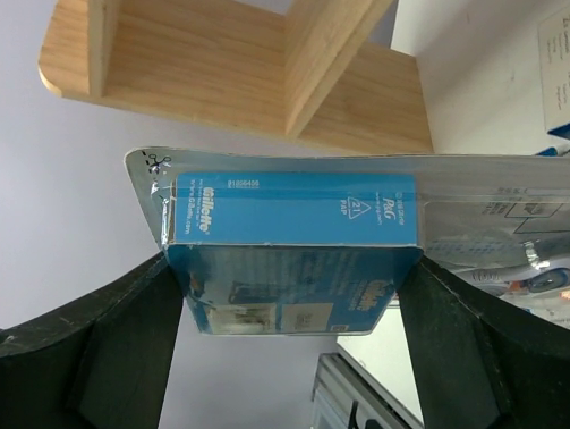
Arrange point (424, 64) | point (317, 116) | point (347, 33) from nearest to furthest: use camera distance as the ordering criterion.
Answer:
point (347, 33) < point (317, 116) < point (424, 64)

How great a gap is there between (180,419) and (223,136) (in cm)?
47.0

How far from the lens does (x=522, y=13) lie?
0.47 meters

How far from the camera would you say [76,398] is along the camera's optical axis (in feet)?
0.26

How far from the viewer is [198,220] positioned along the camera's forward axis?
113mm

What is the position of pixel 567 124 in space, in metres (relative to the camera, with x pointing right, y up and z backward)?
(0.242, 0.077, -0.372)

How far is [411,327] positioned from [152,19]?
49.9 centimetres

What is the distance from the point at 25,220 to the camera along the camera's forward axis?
2.102 ft

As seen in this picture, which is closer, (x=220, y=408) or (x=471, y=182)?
(x=471, y=182)

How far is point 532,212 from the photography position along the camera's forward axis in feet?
0.45

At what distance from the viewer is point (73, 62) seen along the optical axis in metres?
0.45

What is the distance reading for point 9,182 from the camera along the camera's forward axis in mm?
629

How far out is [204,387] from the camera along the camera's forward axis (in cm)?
75.8

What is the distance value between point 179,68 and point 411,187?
0.44m

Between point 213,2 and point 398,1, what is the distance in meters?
0.35

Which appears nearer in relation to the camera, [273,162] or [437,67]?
[273,162]

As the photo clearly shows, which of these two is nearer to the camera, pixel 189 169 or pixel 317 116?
pixel 189 169

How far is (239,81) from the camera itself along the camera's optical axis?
1.716ft

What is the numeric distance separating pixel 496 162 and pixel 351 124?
1.485ft

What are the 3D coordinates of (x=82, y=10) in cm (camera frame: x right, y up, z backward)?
(-22.3, 22.4, -48.3)

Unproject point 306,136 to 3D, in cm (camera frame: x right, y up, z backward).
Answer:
(2.6, 9.2, -52.2)

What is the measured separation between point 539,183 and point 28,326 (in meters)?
0.13

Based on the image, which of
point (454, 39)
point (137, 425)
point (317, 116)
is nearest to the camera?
point (137, 425)
